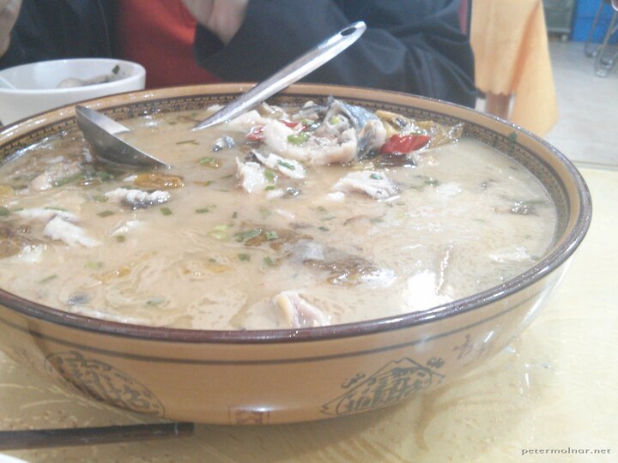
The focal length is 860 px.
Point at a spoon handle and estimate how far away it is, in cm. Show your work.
Position in the image: (287, 74)
Edges: (193, 129), (365, 26)
Apparent size = sqrt((365 - 193)**2 + (129 - 26)**2) = 200 px
Actual size ~ 13.0 cm
Distance = focal length * actual size / apparent size = 860 * 13.0 / 200 = 55.9 cm
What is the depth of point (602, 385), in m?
0.389
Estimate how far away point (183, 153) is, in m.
0.515
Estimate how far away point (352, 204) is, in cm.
45.2
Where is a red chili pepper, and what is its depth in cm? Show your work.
Position in the image: (404, 143)
Edges: (380, 147), (430, 139)
Apparent size = sqrt((430 - 380)**2 + (147 - 139)**2) = 51 px
Actual size ~ 3.0 cm
Distance = focal length * actual size / apparent size = 860 * 3.0 / 51 = 50.6 cm
